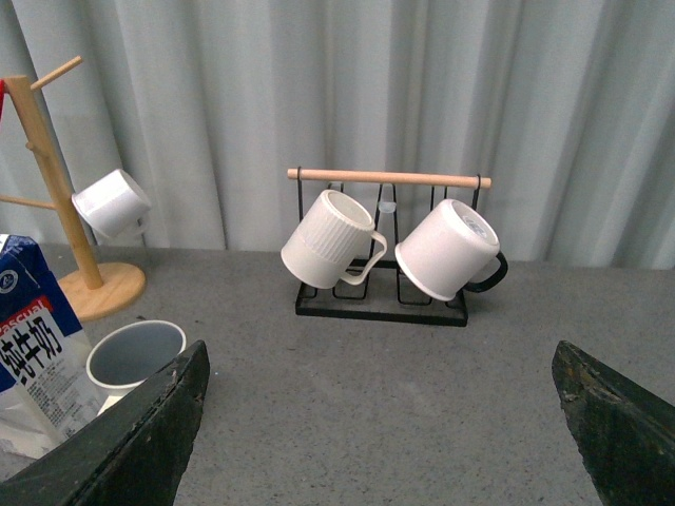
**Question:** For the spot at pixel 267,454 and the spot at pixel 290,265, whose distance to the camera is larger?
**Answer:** spot at pixel 290,265

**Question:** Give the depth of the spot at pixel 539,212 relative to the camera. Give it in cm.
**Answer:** 65

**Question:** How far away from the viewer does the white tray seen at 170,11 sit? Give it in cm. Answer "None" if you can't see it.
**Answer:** None

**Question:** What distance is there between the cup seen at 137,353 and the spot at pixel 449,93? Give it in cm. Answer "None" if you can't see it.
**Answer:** 51

